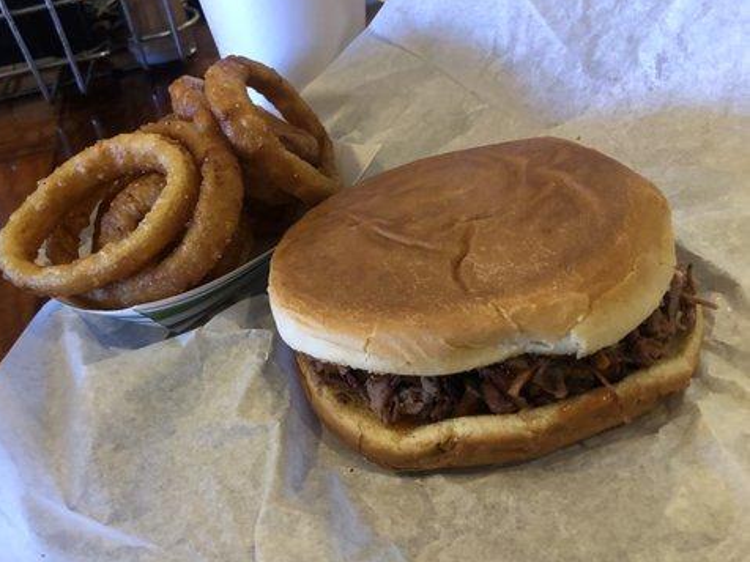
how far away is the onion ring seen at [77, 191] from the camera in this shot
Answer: 423 mm
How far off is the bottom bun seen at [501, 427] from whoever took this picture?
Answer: 345 mm
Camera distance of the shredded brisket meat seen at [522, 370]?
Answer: 343 mm
